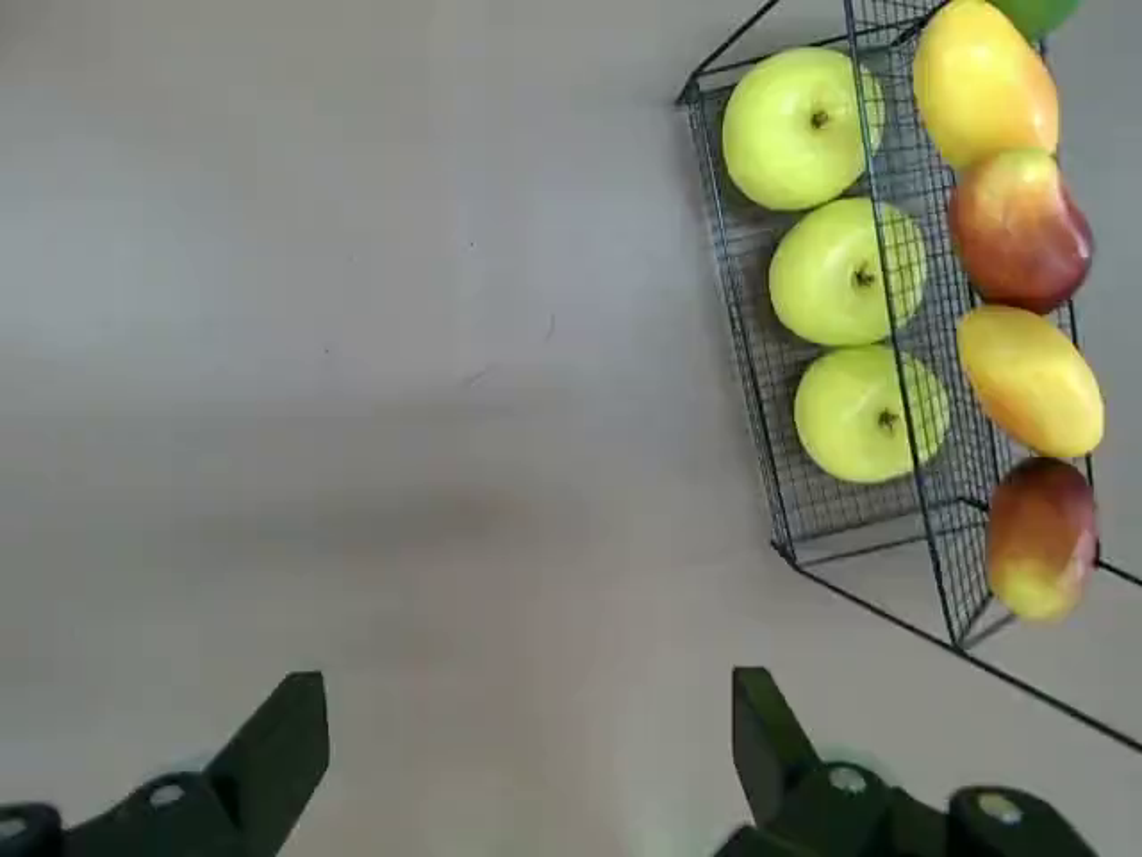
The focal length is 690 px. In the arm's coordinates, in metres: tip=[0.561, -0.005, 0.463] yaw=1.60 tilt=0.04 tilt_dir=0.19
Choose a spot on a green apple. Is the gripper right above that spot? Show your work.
Green apple: pixel (791, 125)
Going straight down, the gripper lands at: (562, 416)
Error right in the picture ≈ 0.160 m
Error up in the picture ≈ 0.211 m
Picture right, in the arm's axes = (cos(yaw), sin(yaw)) = (cos(1.60), sin(1.60)) = (-0.029, 1.000)
Picture up, in the arm's axes = (-sin(yaw), cos(yaw)) = (-1.000, -0.029)
Move = error right × picture right + error up × picture up = 0.160 × (-0.029, 1.000) + 0.211 × (-1.000, -0.029) = (-0.216, 0.154) m
Target = tip + move = (0.561, -0.005) + (-0.216, 0.154) = (0.345, 0.149) m
Distance to move = √((-0.216)² + 0.154²) = 0.265 m
Lined up (within 0.02 m)? 0.265 ≥ 0.02, so no
